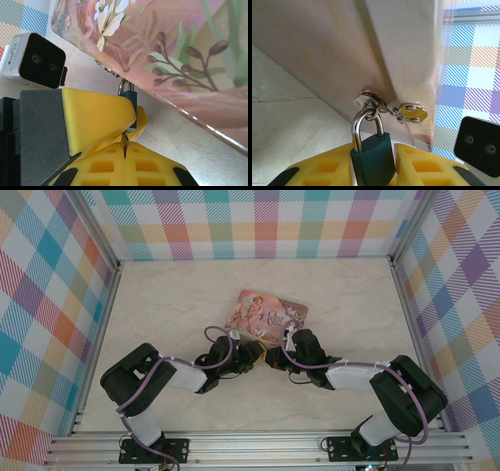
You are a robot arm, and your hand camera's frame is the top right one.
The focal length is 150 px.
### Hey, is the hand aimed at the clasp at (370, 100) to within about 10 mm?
No.

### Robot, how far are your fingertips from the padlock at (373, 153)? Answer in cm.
About 1.8 cm.

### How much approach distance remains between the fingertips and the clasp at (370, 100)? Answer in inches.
About 0.2 in.

